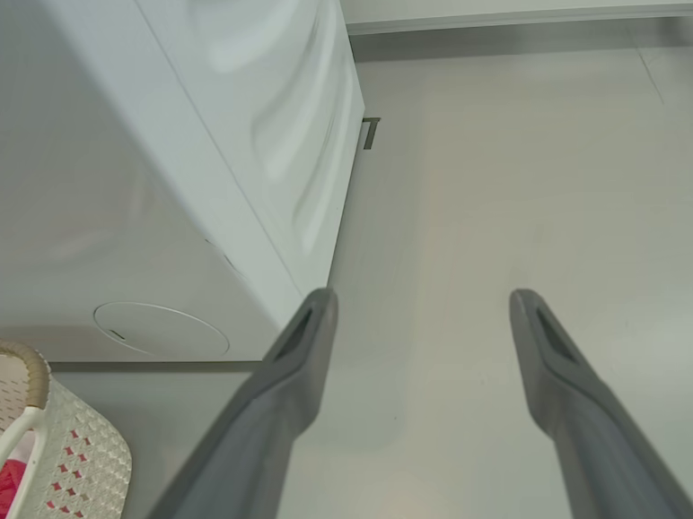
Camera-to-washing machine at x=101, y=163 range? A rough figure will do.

0.24 meters

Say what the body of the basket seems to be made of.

White molded plastic

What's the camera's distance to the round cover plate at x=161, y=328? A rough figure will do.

0.38 meters

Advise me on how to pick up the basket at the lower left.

Grip it by its rim or handle and lift it upright so that nothing inside spills out.

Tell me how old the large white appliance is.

I can't tell the age of the white appliance from this photo.

